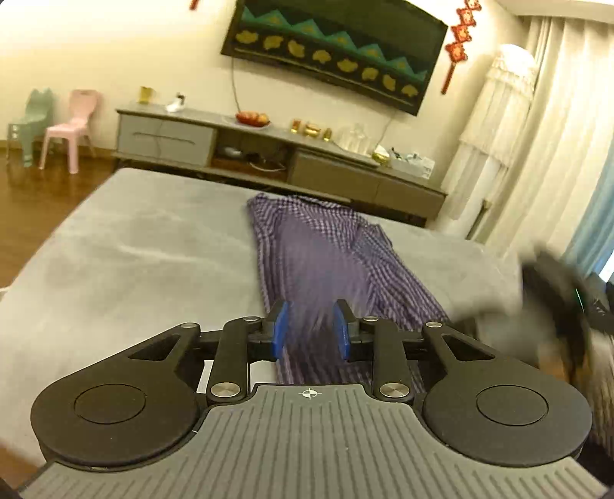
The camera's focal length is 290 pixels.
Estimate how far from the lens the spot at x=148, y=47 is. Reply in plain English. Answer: From where the picture was taken, the spot at x=148, y=47 is about 4.4 ft away.
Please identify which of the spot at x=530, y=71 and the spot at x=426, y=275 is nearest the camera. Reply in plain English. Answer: Of the spot at x=426, y=275 and the spot at x=530, y=71, the one nearer the lens is the spot at x=426, y=275.
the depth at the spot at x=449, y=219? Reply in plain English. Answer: From the viewpoint of this photo, the spot at x=449, y=219 is 7.0 ft away.
